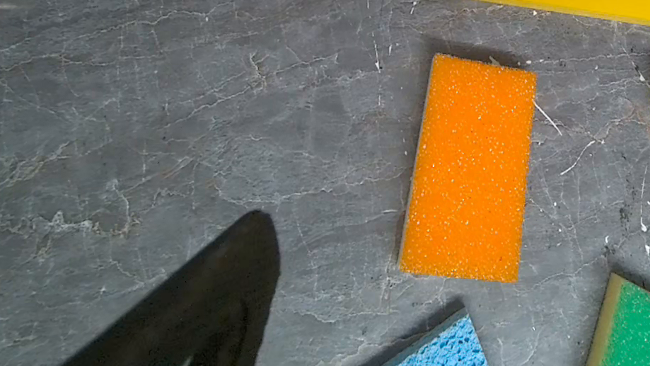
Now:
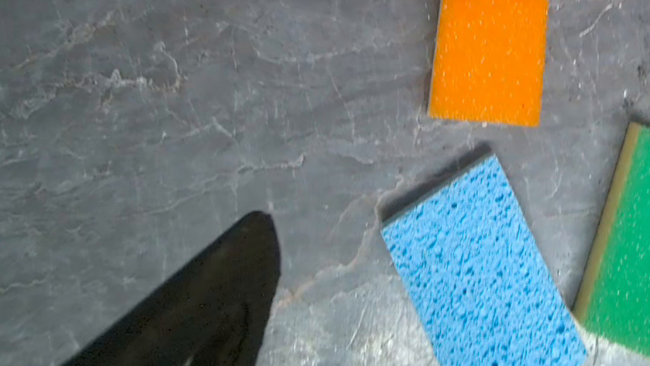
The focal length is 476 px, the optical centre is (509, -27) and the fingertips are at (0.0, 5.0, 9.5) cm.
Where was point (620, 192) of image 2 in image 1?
[600, 359]
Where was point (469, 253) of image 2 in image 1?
out of view
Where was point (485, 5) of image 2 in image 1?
[466, 144]
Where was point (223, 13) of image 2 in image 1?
[187, 146]
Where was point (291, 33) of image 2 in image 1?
[258, 170]
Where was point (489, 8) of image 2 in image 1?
[470, 147]
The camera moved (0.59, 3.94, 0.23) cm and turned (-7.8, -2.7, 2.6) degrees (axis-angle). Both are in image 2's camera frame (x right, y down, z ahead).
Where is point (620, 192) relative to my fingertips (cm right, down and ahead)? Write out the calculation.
Match in image 1: (600, 359)
Lens distortion: small, but non-square pixels can throw off triangulation
Estimated depth ≈ 29.9 cm
Right of the camera ≈ 7.0 cm
Down from the camera ≈ 12.9 cm
Offset = (right, down, depth) - fingertips = (7.0, 12.9, 29.9) - (0.0, 5.0, 9.5) = (7.0, 7.9, 20.4) cm
Between the fingers? no
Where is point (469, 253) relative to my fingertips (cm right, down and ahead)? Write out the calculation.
Match in image 1: out of view, so can't triangulate
Estimated depth ≈ 27.5 cm
Right of the camera ≈ -2.3 cm
Down from the camera ≈ 15.2 cm
Offset = (right, down, depth) - fingertips = (-2.3, 15.2, 27.5) - (0.0, 5.0, 9.5) = (-2.3, 10.2, 18.0) cm
Between the fingers? no
